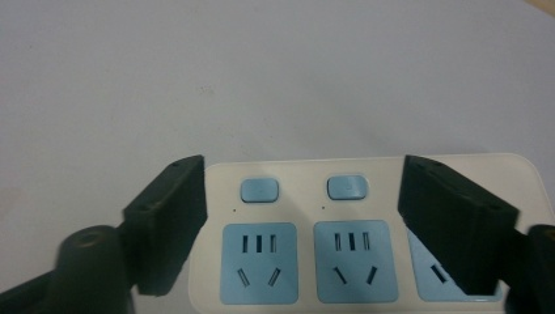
camera-to-power strip located at (301, 195) distance - 5.4 inches
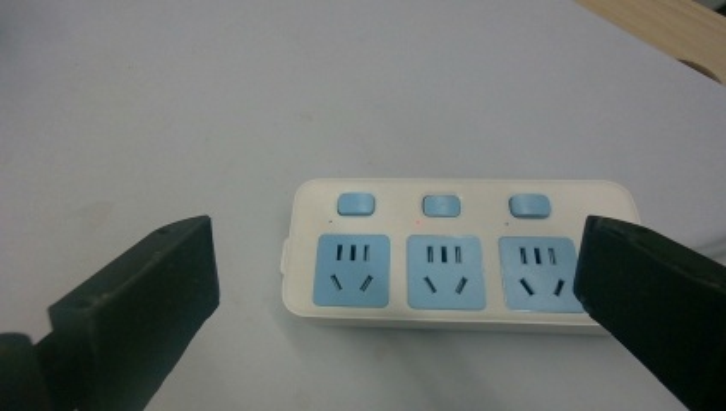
camera-to-white power strip located at (459, 252) distance - 6.7 inches
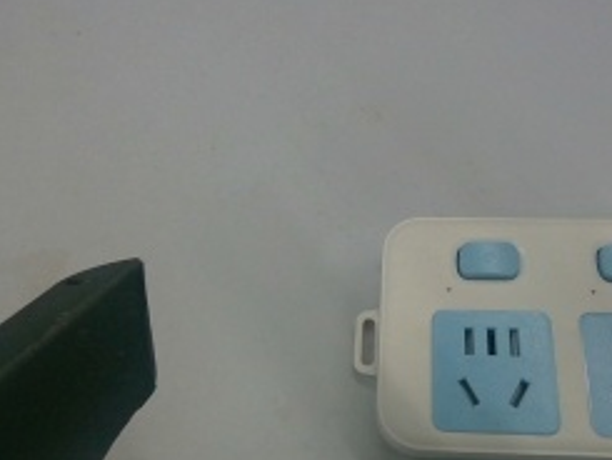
camera-to-point at (528, 301) distance - 6.0 inches
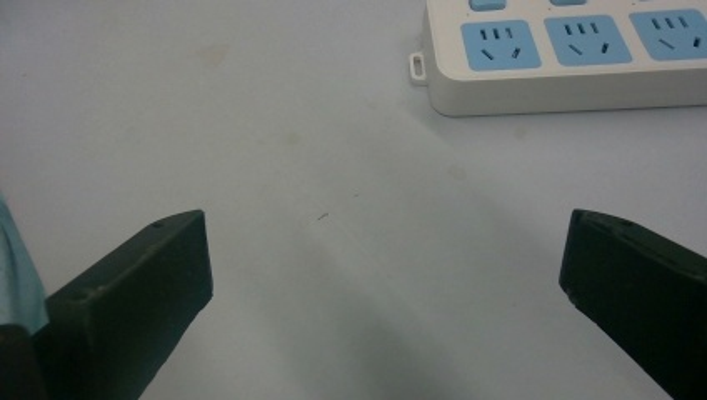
camera-to-point at (110, 27) distance - 9.8 inches
